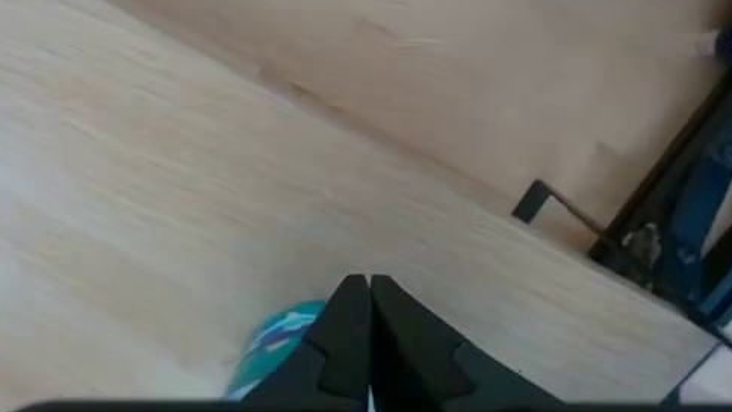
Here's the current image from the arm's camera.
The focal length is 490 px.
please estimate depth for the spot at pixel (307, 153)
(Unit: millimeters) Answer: Looks like 126 mm.
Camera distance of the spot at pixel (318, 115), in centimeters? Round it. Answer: The depth is 13 cm.
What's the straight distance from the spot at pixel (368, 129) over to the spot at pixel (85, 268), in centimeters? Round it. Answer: 17 cm
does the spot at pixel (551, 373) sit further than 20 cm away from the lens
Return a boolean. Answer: false
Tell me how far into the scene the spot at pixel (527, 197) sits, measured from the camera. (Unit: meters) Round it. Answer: It's roughly 0.28 m from the lens.
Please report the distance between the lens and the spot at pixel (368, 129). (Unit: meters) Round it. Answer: 0.27 m.
